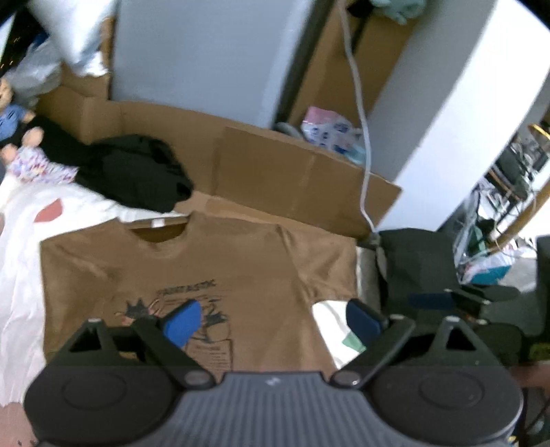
Determine the distance from the brown T-shirt @ (x=240, y=261) to the spot at pixel (x=393, y=144). Answer in mm. Digits only.

491

Find the distance between the dark bag @ (x=412, y=261) and the camera. Answer in mm. Digits only.

533

Who is nearer to the camera, the spot at pixel (x=293, y=114) or the spot at pixel (x=392, y=95)?

spot at pixel (x=392, y=95)

For the log: distance between the dark bag @ (x=412, y=261) and the spot at pixel (x=278, y=225)? Answer in mm. Digits only.

342

how much deeper in the frame is the spot at pixel (x=278, y=225) than the brown T-shirt @ (x=240, y=261)
Answer in mm. Digits only.

101

